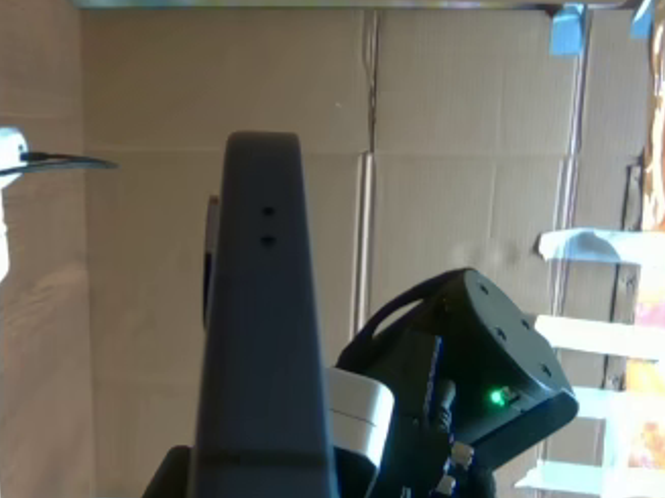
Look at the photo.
The surface at (434, 309) lies at a distance from the surface at (23, 127) of about 0.631m.
The surface at (259, 482) sits 0.070m from the camera.
For the surface at (23, 127) versus the surface at (491, 362), closer to the camera is the surface at (491, 362).
Looking at the surface at (434, 309) and the surface at (584, 61), what sits nearer the lens is the surface at (434, 309).
Relative to the camera, the surface at (468, 407) sits at a depth of 0.272m.
The camera sees the surface at (356, 11) at a depth of 1.005m.
